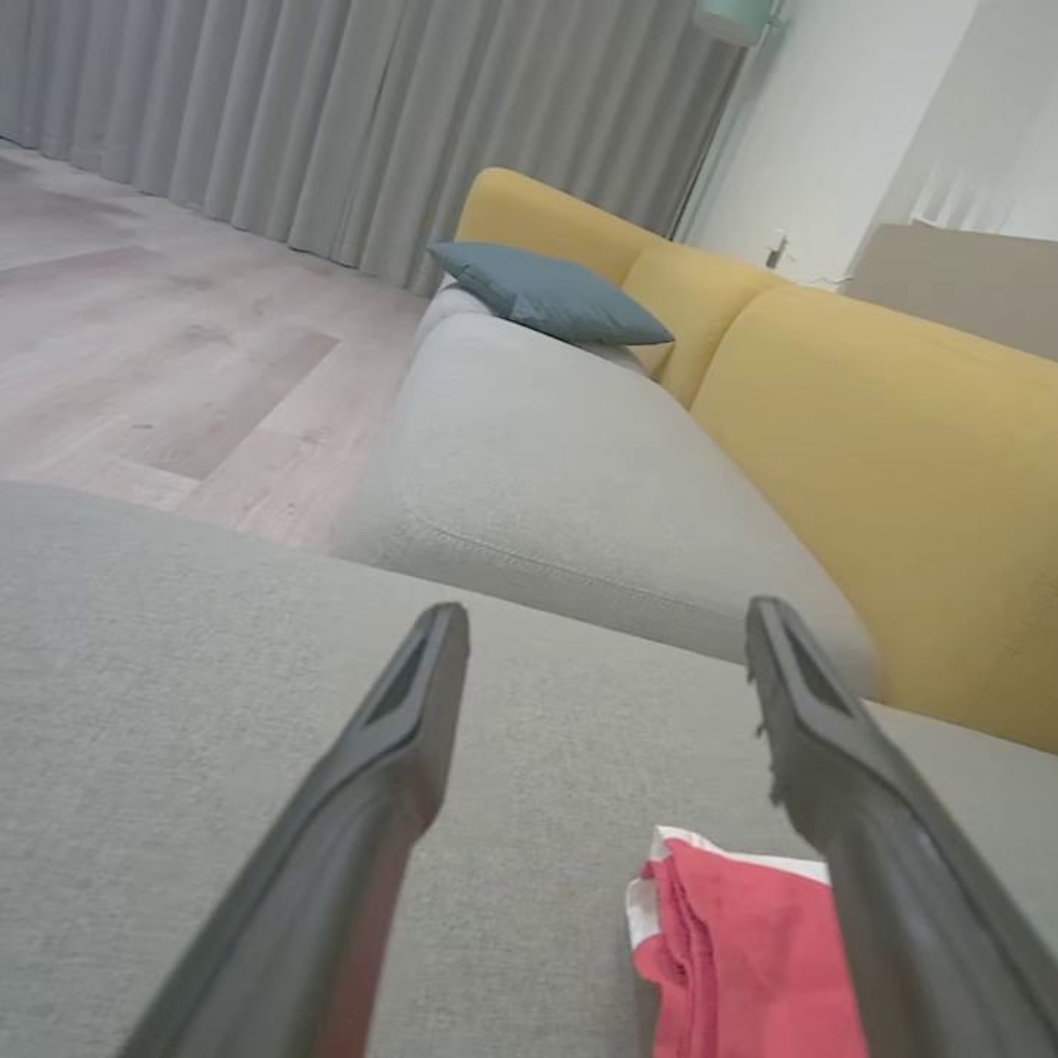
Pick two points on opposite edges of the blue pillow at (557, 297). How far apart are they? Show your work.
True size ~ 65.2 cm
Opposite edges: (428, 249), (671, 340)
Size in the image = sqrt((671 - 428)**2 + (340 - 249)**2) = 259 px
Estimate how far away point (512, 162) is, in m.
3.365
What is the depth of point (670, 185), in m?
3.508
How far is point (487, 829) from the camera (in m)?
0.279
